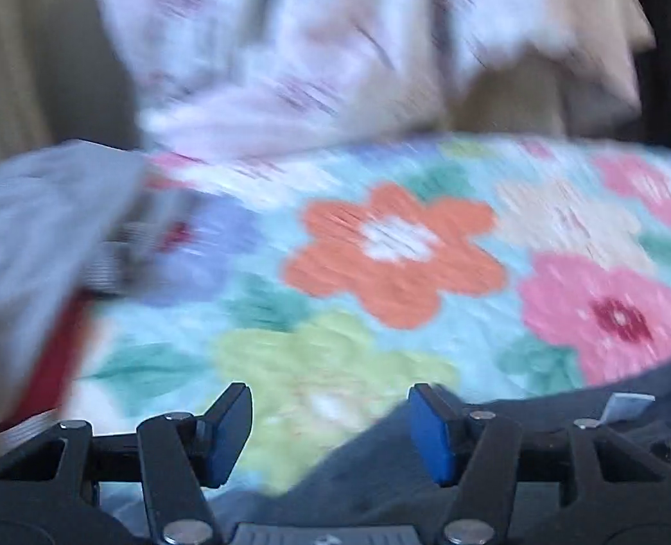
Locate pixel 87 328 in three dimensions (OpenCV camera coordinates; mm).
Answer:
(-165, 37, 288)

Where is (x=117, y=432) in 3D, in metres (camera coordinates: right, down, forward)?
(-0.117, 0.086, 0.229)

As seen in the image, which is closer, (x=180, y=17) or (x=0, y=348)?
(x=0, y=348)

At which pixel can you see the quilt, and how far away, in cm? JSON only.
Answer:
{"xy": [383, 271], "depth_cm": 34.9}

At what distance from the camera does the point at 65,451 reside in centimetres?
7.6

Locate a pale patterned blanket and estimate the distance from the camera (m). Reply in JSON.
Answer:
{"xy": [319, 14], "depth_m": 0.505}

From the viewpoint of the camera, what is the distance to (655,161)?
0.55 metres

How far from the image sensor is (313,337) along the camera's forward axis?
29.5cm

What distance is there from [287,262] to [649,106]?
88.8cm

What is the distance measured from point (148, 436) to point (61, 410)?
0.20 meters

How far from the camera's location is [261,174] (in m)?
0.47

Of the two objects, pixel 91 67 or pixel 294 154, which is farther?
pixel 91 67

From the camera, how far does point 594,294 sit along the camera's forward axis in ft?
1.04

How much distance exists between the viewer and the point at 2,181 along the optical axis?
1.384ft

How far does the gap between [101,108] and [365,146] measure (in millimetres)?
770

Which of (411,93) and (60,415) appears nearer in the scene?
(60,415)

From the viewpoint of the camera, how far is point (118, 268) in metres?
0.32

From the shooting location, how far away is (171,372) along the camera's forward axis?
26.7 centimetres

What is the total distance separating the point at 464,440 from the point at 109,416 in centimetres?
21.0
